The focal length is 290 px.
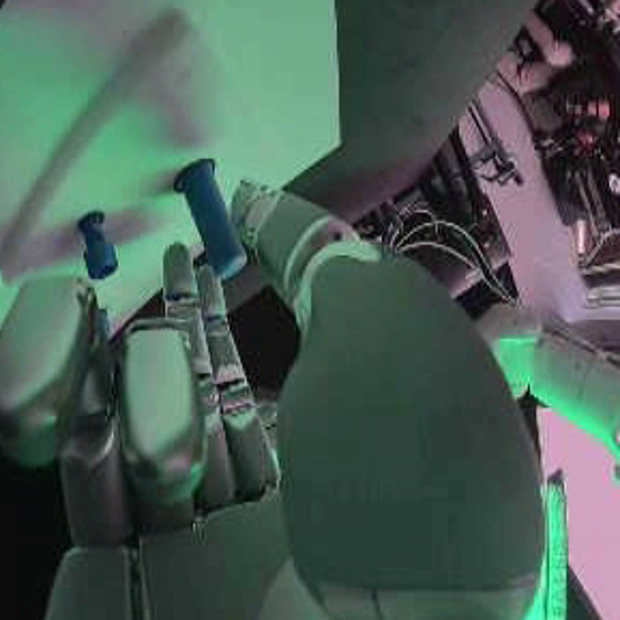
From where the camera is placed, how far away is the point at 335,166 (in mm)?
267

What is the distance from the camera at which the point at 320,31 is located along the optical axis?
104 millimetres

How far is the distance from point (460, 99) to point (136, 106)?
33.7 centimetres

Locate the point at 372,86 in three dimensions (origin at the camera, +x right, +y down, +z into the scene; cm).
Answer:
(4.3, -11.9, 17.2)

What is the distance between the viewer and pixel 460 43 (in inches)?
6.70

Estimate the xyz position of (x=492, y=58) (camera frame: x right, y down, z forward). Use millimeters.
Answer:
(180, -197, 215)

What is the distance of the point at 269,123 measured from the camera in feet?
0.462

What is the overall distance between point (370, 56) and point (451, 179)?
0.484 metres

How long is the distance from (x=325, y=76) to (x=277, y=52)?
0.134ft

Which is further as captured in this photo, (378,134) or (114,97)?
(378,134)

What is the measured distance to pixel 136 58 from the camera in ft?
0.207

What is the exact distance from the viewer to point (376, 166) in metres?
0.345

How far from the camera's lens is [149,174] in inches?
4.15

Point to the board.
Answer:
(37, 97)

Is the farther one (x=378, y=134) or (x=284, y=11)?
(x=378, y=134)

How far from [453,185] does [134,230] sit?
59.4 cm

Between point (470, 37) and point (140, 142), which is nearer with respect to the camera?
point (140, 142)

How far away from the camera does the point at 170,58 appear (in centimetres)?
7.2
